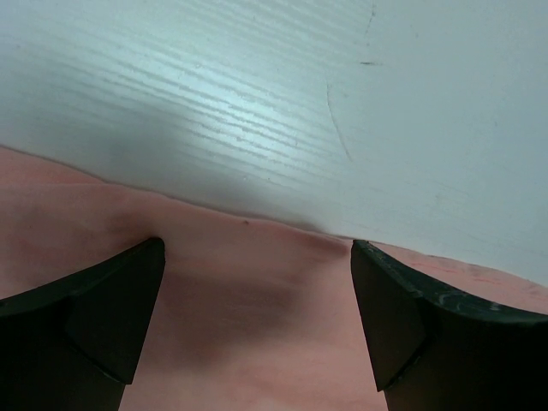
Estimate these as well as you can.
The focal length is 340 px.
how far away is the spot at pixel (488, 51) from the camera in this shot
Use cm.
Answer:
18.2 cm
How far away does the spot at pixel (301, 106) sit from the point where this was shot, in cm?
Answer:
15.8 cm
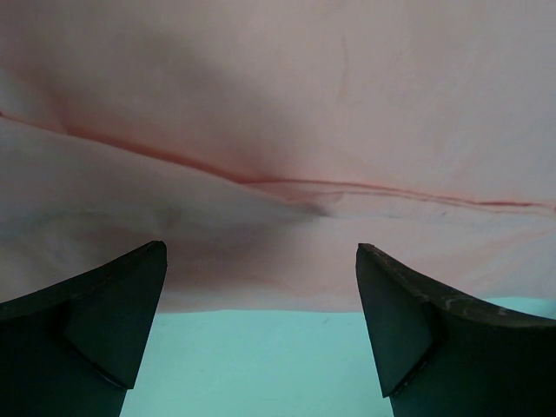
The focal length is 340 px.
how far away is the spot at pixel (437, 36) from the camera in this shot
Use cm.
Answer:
14.8 cm
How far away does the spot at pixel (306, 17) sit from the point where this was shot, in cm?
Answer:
12.6 cm
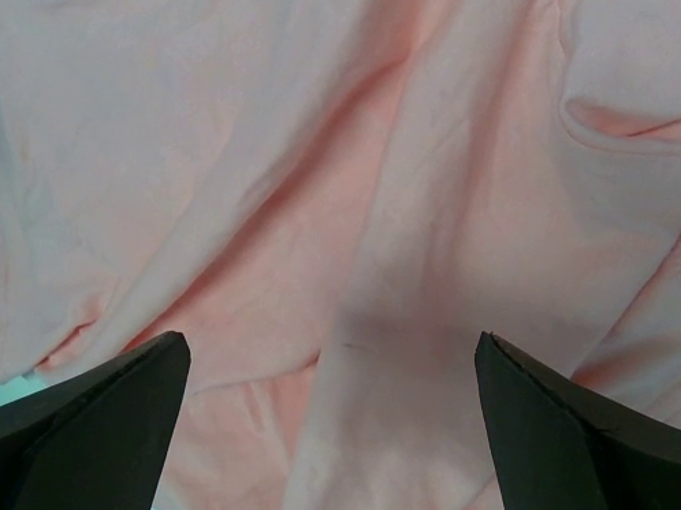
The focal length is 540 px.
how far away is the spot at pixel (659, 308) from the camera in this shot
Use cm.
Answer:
19.1 cm
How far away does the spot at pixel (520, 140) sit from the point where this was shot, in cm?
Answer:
20.1 cm
